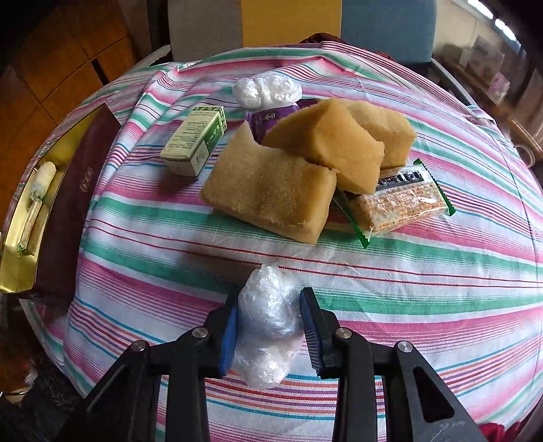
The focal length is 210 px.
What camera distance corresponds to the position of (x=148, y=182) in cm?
17.3

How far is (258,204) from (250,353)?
0.257 ft

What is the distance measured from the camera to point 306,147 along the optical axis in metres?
0.096

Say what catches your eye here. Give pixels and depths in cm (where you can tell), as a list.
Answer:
- plastic ball (267, 90): 17.9 cm
- cracker pack (400, 203): 13.0 cm
- green-and-white carton (195, 141): 15.0 cm
- striped cloth (407, 289): 12.5 cm
- purple packet (267, 119): 15.9 cm
- tray (20, 265)

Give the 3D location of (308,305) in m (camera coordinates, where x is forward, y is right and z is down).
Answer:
(0.096, 0.019, 0.033)

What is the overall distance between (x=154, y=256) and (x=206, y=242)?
0.145 feet

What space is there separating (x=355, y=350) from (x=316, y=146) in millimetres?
90

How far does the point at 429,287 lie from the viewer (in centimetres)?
12.4

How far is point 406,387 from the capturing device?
0.141 ft

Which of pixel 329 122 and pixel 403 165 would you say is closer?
pixel 329 122

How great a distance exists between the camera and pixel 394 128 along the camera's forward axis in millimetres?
119

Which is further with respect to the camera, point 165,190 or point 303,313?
point 165,190

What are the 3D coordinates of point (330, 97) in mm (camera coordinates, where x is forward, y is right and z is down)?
(214, 76, -179)

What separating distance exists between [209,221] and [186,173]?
5.1 cm

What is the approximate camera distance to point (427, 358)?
0.332ft

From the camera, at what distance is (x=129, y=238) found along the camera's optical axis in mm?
150

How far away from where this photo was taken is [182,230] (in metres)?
0.152

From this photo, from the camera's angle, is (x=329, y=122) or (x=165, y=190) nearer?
(x=329, y=122)
